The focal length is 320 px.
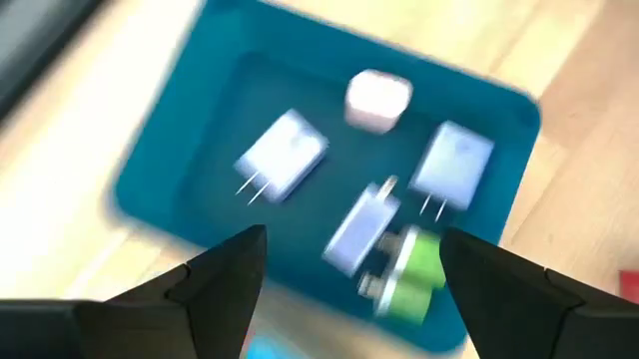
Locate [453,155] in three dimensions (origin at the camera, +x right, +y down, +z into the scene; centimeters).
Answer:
(10.1, -2.1, 24.7)

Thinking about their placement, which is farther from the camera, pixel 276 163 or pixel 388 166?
pixel 388 166

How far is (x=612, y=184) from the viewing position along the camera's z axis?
269 millimetres

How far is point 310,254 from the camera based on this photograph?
27.0cm

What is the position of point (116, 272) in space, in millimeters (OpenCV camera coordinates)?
(-178, 78, 276)

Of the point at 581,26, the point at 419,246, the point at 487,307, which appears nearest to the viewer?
the point at 487,307

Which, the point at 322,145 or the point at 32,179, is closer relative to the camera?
the point at 322,145

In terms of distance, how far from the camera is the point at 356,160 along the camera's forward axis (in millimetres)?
279

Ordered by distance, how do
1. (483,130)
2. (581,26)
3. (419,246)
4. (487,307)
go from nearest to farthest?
(487,307) → (419,246) → (483,130) → (581,26)

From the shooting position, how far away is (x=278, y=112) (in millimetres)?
287

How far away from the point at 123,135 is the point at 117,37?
9.6cm

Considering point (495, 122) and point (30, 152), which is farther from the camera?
point (30, 152)

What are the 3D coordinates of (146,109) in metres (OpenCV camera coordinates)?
(-0.161, -0.068, 0.294)

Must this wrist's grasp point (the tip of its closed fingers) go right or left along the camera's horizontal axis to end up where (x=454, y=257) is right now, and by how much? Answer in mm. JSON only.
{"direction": "right", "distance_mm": 29}

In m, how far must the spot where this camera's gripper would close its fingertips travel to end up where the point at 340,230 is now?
0.13

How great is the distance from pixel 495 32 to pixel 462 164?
0.14 meters

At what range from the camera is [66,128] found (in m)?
0.29

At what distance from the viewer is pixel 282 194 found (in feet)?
0.84

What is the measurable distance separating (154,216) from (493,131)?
269 mm

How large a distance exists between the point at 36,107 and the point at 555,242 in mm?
476

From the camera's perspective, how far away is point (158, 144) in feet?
0.80

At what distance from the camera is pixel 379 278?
264 millimetres

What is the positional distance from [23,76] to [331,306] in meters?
0.34

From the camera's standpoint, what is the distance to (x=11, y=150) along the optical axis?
0.961 feet

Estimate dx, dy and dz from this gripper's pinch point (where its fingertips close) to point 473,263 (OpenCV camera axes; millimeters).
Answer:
(30, 2, -24)

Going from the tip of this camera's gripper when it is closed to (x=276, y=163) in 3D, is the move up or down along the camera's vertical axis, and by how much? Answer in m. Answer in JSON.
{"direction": "up", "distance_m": 0.034}

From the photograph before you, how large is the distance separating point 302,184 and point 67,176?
0.21m
